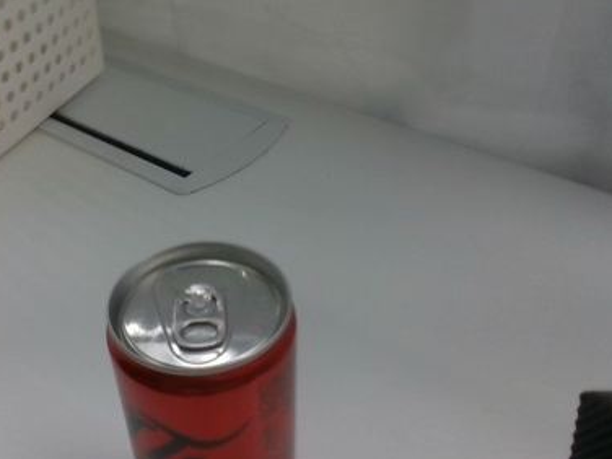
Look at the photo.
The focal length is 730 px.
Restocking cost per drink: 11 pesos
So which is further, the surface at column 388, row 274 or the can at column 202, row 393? The surface at column 388, row 274.
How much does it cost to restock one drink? It costs 11 pesos to restock one drink.
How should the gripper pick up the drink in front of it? Grip it gently around its sides and keep it upright, without pulling the tab or denting it.
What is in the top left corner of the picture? A white object with rows of holes
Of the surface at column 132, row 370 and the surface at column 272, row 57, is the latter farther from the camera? Yep.
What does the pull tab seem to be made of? It seems to be made of silvery metal.
